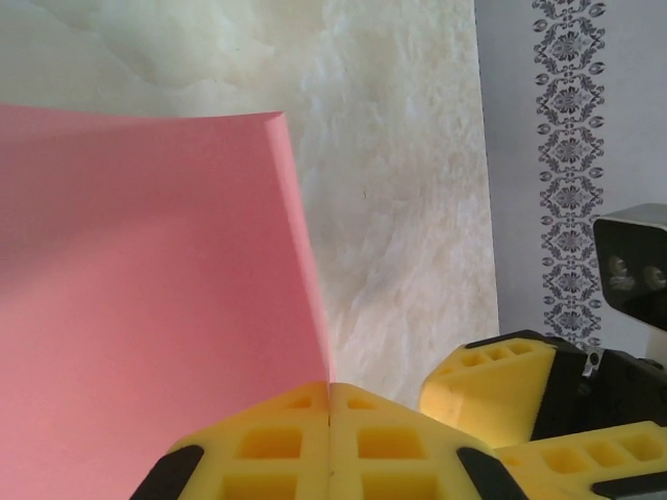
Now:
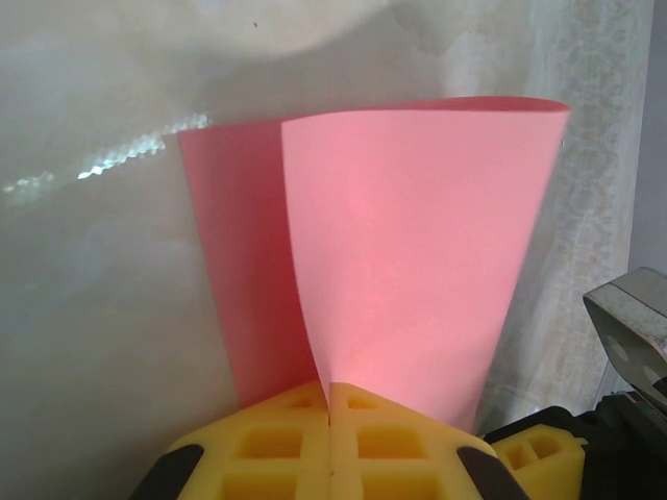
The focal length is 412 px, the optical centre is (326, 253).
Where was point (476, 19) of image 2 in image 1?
[225, 72]
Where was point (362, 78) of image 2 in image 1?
[67, 86]
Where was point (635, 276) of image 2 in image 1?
moved
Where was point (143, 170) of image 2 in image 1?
out of view
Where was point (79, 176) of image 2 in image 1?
out of view
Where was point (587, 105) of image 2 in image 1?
[400, 170]
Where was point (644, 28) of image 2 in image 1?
[473, 125]
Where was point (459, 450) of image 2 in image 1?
on the gripper
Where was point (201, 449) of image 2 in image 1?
on the gripper
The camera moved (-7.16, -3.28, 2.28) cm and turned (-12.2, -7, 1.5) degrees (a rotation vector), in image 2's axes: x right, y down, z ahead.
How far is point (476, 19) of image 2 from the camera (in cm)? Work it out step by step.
Match in image 1: (225, 72)
Lens distortion: small
Without the rotation = (225, 72) rotated by (12.2, 7, -1.5) degrees = (262, -37)
Disparity in x = 262 - 476 = -214 px
Pixels from centre = 262 - 326 = -64 px
Depth = (focal length · move right - pixels from centre · move ahead) / disparity = (412 · (-7.16) - (-64) · 2.28) / (-214) = (-2949.92 - (-145.92)) / (-214) = -2804 / (-214) = 13.1 cm
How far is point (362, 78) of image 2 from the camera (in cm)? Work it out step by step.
Match in image 1: (67, 86)
Lens distortion: small
Without the rotation = (67, 86) rotated by (12.2, 7, -1.5) degrees = (103, -4)
Disparity in x = 103 - 362 = -259 px
Pixels from centre = 103 - 326 = -223 px
Depth = (focal length · move right - pixels from centre · move ahead) / disparity = (412 · (-7.16) - (-223) · 2.28) / (-259) = (-2949.92 - (-508.44)) / (-259) = -2441.48 / (-259) = 9.4 cm
